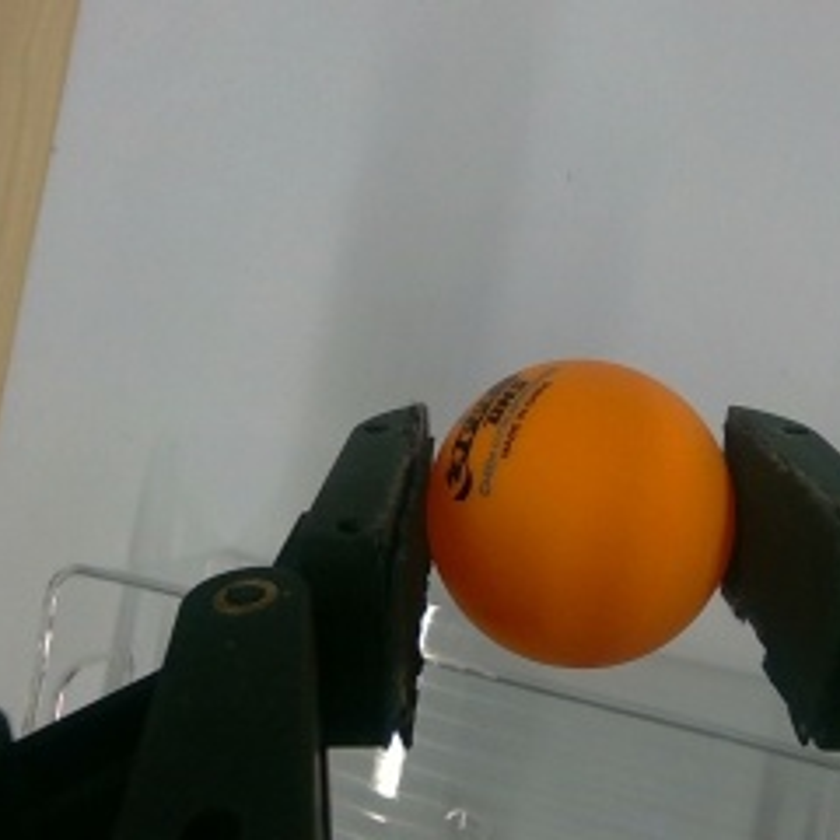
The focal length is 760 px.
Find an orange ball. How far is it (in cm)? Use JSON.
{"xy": [575, 516], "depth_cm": 7.6}
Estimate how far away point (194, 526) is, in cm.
31.9
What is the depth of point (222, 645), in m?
0.060
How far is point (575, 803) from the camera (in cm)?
26.8
